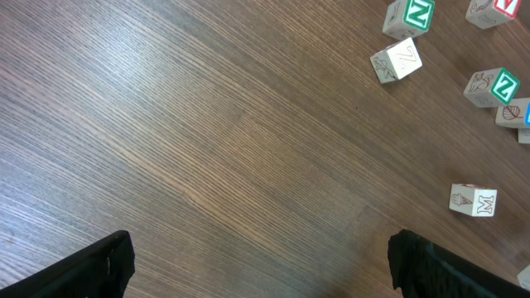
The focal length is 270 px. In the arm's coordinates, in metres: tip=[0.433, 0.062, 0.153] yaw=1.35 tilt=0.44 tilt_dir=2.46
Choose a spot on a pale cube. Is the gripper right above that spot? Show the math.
Pale cube: at (474, 199)
Going straight down, the gripper lands at: (228, 174)
Error right in the image ≈ 0.257 m
Error up in the image ≈ -0.028 m
Image right, in the arm's axes = (cos(yaw), sin(yaw)) = (cos(1.35), sin(1.35)) = (0.219, 0.976)
Image up, in the arm's axes = (-sin(yaw), cos(yaw)) = (-0.976, 0.219)
Move = error right × image right + error up × image up = 0.257 × (0.219, 0.976) + (-0.028) × (-0.976, 0.219) = (0.084, 0.245) m
New position = tip + move = (0.433, 0.062) + (0.084, 0.245) = (0.517, 0.307) m
Distance to move = √(0.084² + 0.245²) = 0.259 m
Lined up (within 0.02 m)? 0.259 ≥ 0.02, so no
